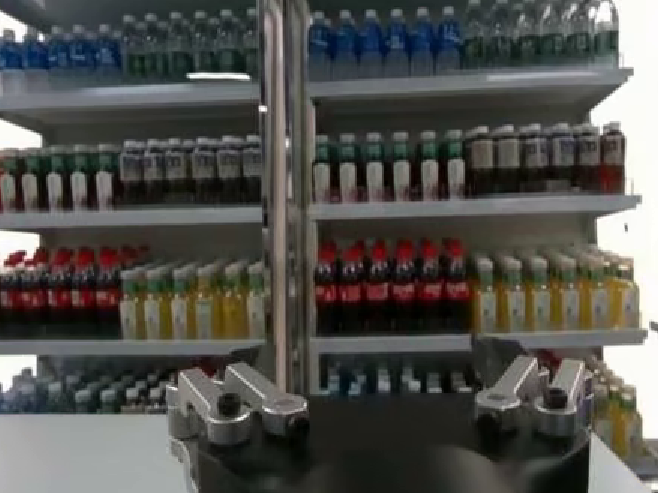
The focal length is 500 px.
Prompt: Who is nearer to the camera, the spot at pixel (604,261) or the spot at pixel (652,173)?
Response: the spot at pixel (604,261)

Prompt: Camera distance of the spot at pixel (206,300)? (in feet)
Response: approx. 4.5 feet

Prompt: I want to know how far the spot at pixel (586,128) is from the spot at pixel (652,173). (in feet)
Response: approx. 2.0 feet

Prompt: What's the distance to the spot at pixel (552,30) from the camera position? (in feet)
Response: approx. 4.2 feet

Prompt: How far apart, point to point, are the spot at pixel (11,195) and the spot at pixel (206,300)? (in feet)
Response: approx. 2.1 feet

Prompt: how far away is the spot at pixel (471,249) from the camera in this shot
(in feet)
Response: approx. 5.3 feet

